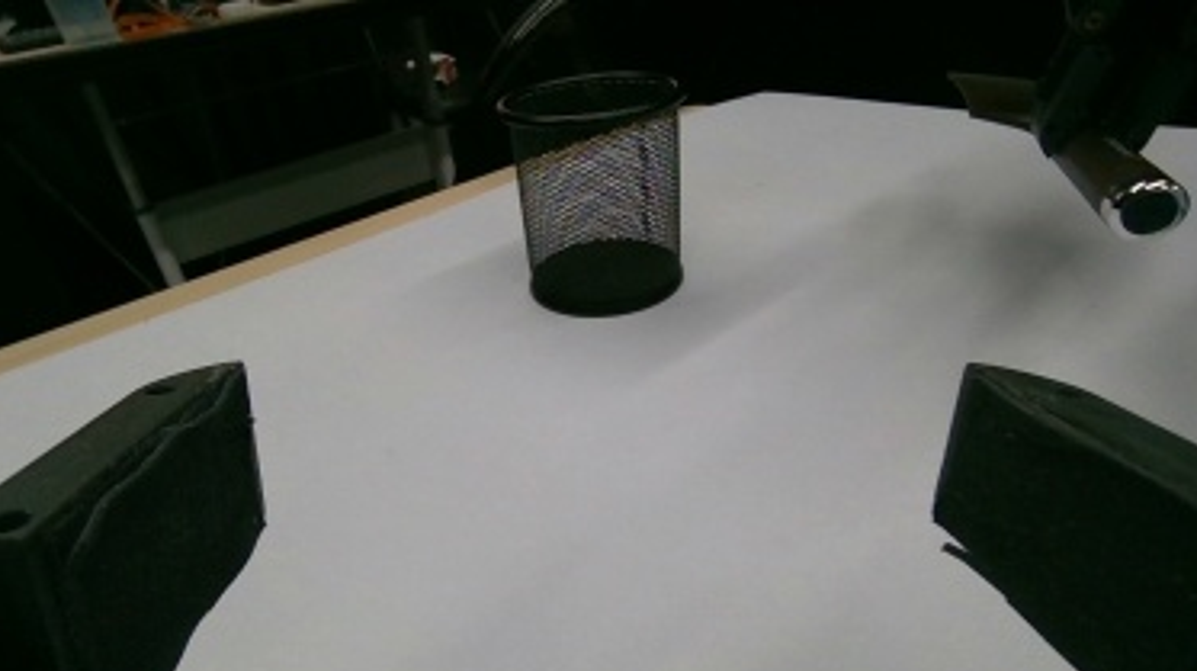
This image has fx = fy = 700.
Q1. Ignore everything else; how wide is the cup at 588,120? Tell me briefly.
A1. Edge to edge, the cup at 588,120 spans 3 inches.

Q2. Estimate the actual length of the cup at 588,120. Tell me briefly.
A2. The physical length of the cup at 588,120 comes to roughly 5 inches.

